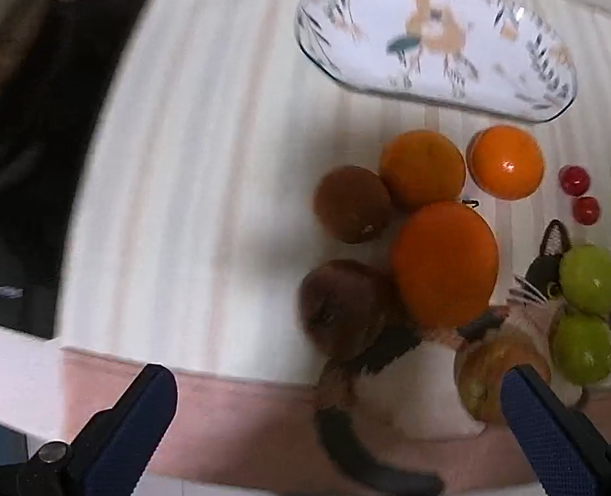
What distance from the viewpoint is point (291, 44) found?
13.14 inches

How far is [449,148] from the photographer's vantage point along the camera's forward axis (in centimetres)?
27.0

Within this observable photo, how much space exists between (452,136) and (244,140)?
17.4cm

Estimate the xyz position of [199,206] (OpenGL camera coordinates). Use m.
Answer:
(-0.084, 0.033, -0.303)

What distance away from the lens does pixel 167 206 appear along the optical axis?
0.998 ft

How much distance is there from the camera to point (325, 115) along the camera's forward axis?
1.042 feet

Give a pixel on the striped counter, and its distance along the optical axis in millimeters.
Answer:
[204, 200], 304 millimeters

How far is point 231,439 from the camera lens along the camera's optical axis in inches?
10.45

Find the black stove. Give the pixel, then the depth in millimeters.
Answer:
(29, 174), 308 millimeters

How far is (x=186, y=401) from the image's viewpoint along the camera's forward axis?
0.272 meters

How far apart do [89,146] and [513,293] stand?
38.8 centimetres

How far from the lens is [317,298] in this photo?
258mm

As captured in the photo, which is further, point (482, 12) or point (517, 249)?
point (482, 12)

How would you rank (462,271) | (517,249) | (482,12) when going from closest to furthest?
(462,271) < (517,249) < (482,12)

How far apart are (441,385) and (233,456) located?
0.164 metres

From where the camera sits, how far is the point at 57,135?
315mm

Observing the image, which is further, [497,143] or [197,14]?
[197,14]

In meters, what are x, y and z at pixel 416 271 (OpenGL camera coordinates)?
(0.068, -0.015, -0.237)

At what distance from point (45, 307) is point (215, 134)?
208mm
